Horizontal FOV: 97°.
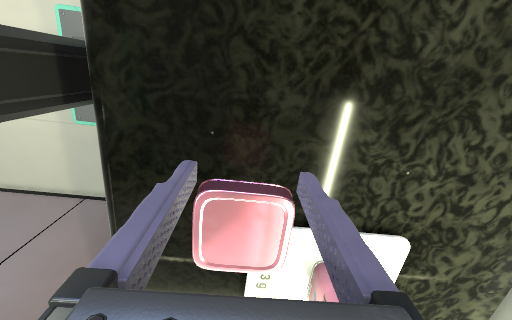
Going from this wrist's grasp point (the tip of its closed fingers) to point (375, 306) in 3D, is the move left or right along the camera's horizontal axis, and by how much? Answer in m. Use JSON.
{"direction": "right", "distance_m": 0.037}

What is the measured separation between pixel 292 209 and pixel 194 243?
0.081 meters

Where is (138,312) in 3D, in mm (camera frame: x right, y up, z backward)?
(-26, -34, -51)

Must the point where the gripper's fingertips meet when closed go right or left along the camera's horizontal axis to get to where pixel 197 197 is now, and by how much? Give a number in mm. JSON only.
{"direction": "left", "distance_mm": 36}

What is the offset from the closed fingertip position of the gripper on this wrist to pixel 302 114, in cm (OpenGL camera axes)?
(5.9, 6.5, -9.3)

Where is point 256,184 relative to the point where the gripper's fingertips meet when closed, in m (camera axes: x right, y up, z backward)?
(0.006, -0.007, -0.009)

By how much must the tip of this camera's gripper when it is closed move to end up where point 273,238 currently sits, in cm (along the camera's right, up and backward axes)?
(1.9, -4.9, -1.1)

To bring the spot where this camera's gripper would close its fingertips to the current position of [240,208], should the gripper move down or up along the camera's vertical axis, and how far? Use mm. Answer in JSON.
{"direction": "down", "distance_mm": 23}

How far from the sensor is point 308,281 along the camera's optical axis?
331 millimetres

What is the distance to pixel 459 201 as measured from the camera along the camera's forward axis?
30.9cm

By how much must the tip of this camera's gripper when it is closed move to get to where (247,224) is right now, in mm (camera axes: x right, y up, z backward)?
(-1, -37, -5)

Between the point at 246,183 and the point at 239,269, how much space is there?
2.90 inches

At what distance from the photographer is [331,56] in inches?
9.44

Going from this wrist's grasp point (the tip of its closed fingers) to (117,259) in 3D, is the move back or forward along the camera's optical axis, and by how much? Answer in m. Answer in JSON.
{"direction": "back", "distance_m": 0.093}

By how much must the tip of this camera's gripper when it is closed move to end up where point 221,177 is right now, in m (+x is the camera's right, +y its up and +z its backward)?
(-0.038, -0.010, -0.120)

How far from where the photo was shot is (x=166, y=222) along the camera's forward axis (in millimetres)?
103

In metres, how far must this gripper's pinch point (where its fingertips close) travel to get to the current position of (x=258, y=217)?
0.032

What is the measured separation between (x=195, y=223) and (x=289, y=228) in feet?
0.234

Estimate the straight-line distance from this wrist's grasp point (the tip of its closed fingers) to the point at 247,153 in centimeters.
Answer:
11.1

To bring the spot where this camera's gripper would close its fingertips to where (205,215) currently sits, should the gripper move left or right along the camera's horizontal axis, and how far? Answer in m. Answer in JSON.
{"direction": "left", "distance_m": 0.032}
